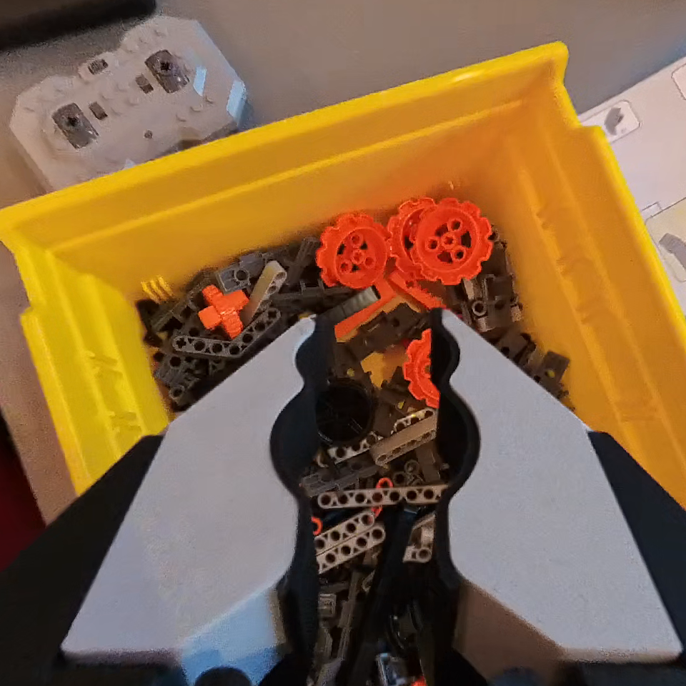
How far is the yellow bin at (291,146) from the white remote at (128,101) in inches? Answer in a sentence.
=> They're about 4.1 inches apart.
Estimate depth: the white remote at (128,101). In inches, please. Tell me briefly.
=> About 10.8 inches.
The yellow bin at (291,146) is how far from the camera in inches? Tell me briefly.
=> Roughly 8.4 inches from the viewpoint.
Pixel (168,441) — depth in inches? Answer in a sentence.
=> It's 3.7 inches away.
What is the depth separation between pixel (564,551) and pixel (293,429), the farther of the two in inches? Tell me briefly.
=> Something like 1.2 inches.
Measure how far pixel (168,441) and pixel (564,551) are from each other. In inches, please. Tell me briefly.
=> Just about 2.5 inches.
what's the gap in depth from pixel (256,674) to pixel (560,217)
In inches, please. Tell me briefly.
=> Around 6.7 inches, I think.
